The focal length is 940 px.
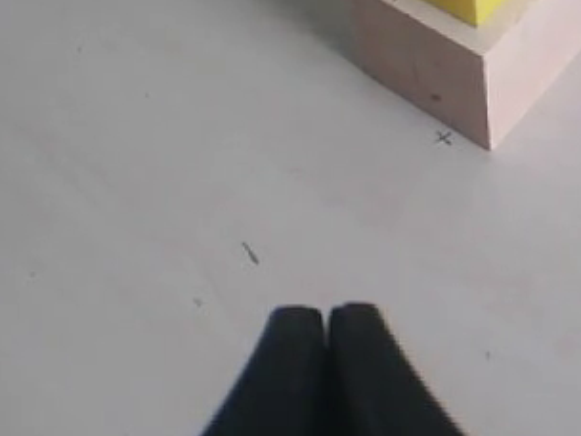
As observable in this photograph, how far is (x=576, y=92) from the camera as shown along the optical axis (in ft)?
1.467

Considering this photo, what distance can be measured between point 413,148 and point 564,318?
0.106 meters

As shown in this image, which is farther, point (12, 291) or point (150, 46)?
point (150, 46)

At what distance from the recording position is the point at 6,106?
0.515 meters

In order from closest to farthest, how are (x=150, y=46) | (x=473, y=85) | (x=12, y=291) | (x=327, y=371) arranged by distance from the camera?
(x=327, y=371) → (x=473, y=85) → (x=12, y=291) → (x=150, y=46)

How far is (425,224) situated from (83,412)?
0.173m

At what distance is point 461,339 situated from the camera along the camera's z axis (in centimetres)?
40.9

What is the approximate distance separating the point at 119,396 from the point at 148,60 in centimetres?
18.1

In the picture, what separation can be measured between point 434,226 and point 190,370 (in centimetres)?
12.7

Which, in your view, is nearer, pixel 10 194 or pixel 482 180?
pixel 482 180

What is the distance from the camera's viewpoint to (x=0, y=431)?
1.430 ft

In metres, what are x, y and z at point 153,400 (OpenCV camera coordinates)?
(-0.060, 0.079, 0.427)

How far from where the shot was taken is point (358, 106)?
468 mm

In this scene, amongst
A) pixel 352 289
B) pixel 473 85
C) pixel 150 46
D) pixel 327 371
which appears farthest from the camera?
pixel 150 46

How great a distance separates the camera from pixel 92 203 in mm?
477

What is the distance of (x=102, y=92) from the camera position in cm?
50.5

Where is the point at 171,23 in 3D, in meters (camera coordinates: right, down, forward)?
(-0.066, -0.107, 0.516)

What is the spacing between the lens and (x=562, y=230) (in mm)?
420

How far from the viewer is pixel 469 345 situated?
40.7cm

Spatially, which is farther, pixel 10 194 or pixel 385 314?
pixel 10 194

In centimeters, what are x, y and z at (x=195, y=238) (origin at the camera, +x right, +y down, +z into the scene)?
(-4.5, 0.9, 45.7)

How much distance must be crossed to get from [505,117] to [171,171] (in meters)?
0.167

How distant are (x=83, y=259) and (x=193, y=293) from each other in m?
0.061
